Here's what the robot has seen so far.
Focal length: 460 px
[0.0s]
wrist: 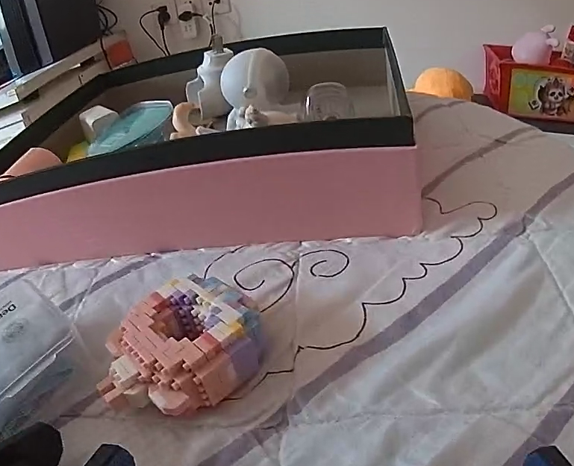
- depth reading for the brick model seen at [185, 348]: 145 mm
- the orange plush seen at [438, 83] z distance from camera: 1034 mm
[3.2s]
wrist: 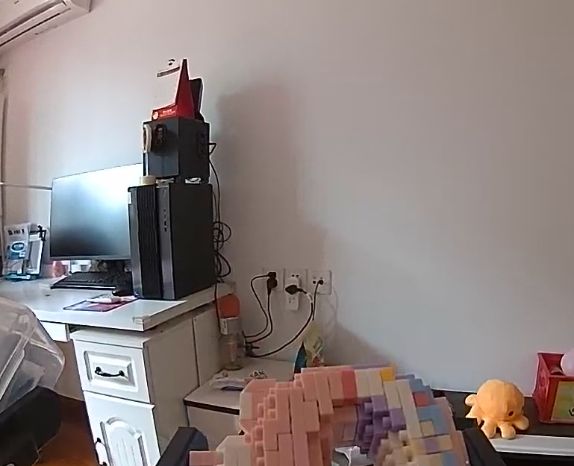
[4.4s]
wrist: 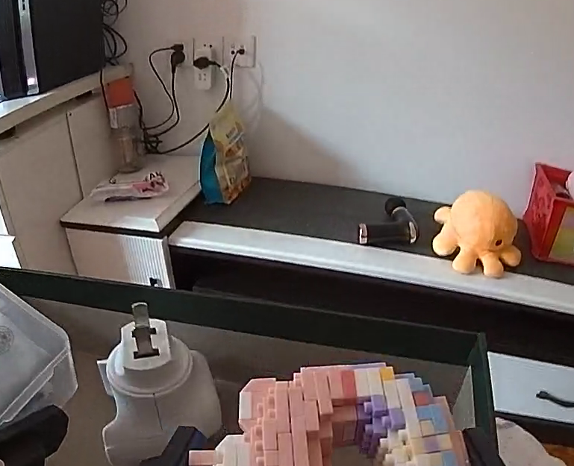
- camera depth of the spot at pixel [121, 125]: 1164 mm
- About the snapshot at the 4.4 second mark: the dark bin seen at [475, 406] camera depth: 166 mm
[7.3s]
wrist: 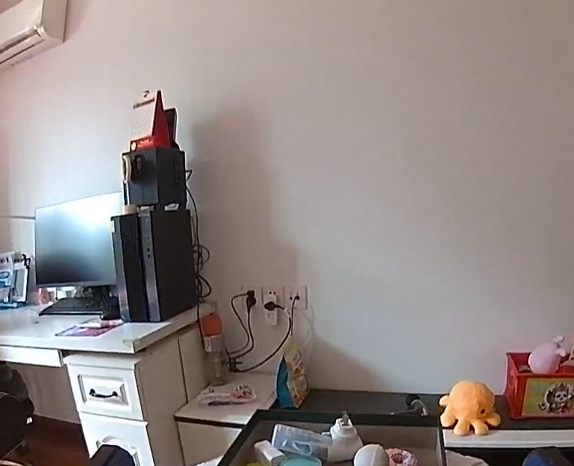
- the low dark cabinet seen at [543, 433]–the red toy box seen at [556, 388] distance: 160 mm
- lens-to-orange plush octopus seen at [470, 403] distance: 1220 mm
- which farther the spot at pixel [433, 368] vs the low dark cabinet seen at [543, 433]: the spot at pixel [433, 368]
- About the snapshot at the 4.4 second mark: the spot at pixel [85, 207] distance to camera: 1065 mm
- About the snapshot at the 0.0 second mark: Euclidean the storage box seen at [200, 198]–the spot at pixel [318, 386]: 110 mm
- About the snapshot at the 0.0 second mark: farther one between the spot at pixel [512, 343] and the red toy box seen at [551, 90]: the red toy box seen at [551, 90]
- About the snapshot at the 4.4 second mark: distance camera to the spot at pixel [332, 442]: 94 mm
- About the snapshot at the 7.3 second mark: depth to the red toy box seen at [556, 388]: 1210 mm
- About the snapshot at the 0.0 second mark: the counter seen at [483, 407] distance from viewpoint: 127 mm
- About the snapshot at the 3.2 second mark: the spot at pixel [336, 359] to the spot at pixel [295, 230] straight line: 479 mm
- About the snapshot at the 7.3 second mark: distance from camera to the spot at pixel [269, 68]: 1692 mm
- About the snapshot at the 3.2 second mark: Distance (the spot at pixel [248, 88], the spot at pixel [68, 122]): 958 mm
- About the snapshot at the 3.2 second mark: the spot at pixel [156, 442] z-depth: 1229 mm
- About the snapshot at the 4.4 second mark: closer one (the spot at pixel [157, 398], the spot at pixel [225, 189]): the spot at pixel [157, 398]
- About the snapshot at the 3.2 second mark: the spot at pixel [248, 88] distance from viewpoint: 1667 mm
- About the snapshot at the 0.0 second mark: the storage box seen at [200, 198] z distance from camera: 217 mm
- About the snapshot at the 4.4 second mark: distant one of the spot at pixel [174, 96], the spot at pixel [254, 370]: the spot at pixel [174, 96]
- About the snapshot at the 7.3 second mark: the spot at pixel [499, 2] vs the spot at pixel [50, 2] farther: the spot at pixel [50, 2]
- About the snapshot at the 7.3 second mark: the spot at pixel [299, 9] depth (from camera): 1654 mm
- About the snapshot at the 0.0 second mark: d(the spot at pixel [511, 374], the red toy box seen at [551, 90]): 1159 mm
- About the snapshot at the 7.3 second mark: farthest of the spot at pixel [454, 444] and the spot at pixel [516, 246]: the spot at pixel [516, 246]
